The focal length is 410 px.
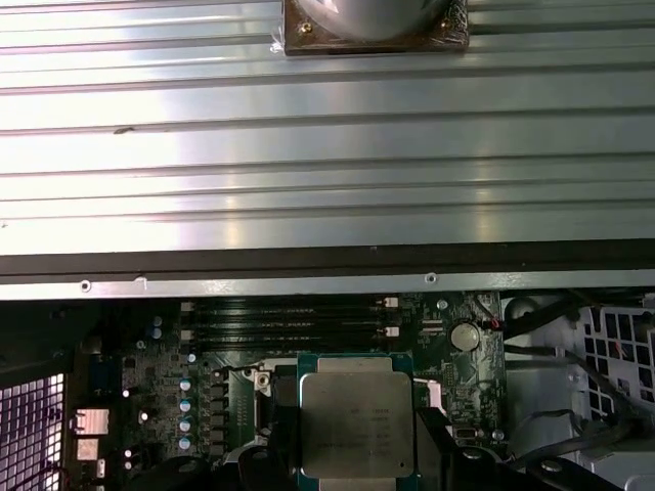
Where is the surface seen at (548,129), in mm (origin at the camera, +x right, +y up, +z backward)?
(184, 101, -333)

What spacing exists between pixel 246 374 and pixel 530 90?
326 millimetres

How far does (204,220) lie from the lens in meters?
0.34

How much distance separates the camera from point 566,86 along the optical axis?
33.7 cm

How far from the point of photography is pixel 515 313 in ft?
1.04

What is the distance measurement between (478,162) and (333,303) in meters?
0.17

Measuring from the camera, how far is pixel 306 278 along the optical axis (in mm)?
158

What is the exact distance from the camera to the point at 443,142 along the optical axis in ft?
1.10

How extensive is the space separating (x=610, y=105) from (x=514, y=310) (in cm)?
19.0

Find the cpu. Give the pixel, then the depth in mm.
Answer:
(358, 421), 150 mm

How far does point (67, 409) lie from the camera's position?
269 mm

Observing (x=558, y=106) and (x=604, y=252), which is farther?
(x=558, y=106)

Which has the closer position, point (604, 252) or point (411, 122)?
point (604, 252)

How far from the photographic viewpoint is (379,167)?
0.34 m

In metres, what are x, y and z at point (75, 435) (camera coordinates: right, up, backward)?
(-0.170, -0.125, -0.271)

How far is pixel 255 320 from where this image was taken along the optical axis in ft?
1.00

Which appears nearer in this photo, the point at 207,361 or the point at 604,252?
the point at 604,252

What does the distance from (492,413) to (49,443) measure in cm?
29.9
